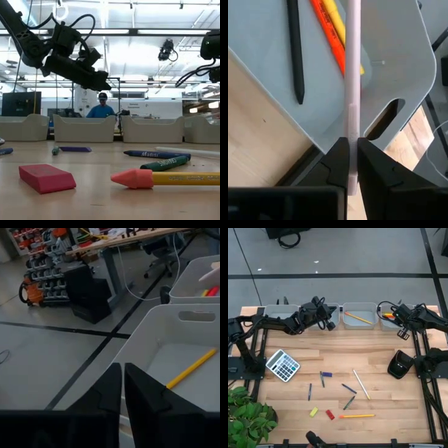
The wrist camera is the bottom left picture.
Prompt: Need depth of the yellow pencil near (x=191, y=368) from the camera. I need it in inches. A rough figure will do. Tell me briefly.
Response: Depth: 12 inches.

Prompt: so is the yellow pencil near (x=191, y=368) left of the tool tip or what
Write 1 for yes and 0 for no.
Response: 0

